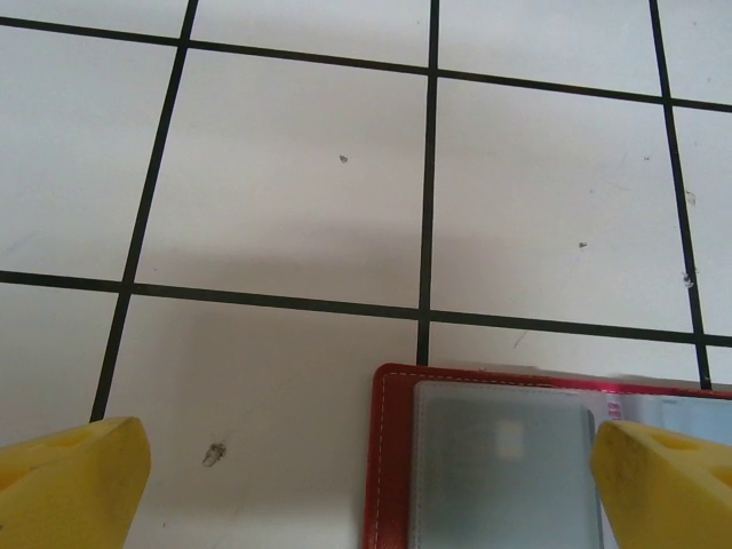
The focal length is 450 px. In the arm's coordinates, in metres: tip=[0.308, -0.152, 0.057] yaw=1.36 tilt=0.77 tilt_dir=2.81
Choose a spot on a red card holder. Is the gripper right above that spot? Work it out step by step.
Red card holder: pixel (395, 380)
Where the gripper would land: (351, 433)
Offset right in the image ≈ 0.014 m
Offset up in the image ≈ 0.016 m
Image right, in the arm's axes = (cos(yaw), sin(yaw)) = (cos(1.36), sin(1.36)) = (0.209, 0.978)
Image up, in the arm's axes = (-sin(yaw), cos(yaw)) = (-0.978, 0.209)
Move = offset right × image right + offset up × image up = 0.014 × (0.209, 0.978) + 0.016 × (-0.978, 0.209) = (-0.013, 0.017) m
Goal = tip + move = (0.308, -0.152) + (-0.013, 0.017) = (0.295, -0.135) m
Distance to move = √((-0.013)² + 0.017²) = 0.021 m
Lined up (within 0.02 m)? 0.021 ≥ 0.02, so no
